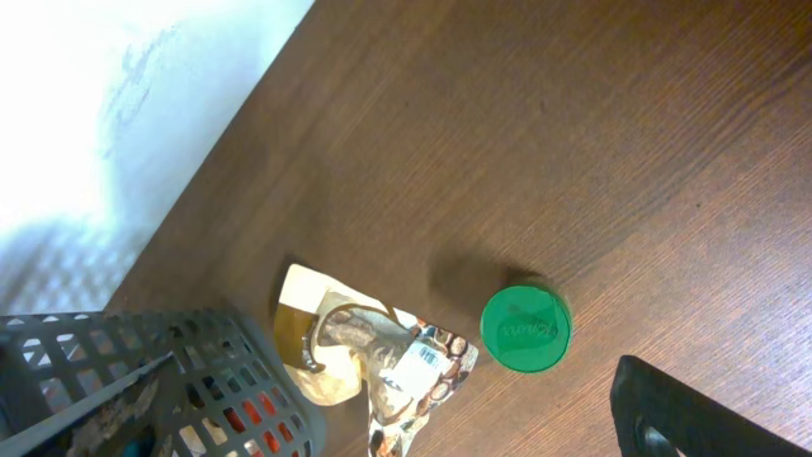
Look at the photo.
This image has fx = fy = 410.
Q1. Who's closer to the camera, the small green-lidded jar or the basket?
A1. the small green-lidded jar

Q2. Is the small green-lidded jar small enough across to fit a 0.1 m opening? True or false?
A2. true

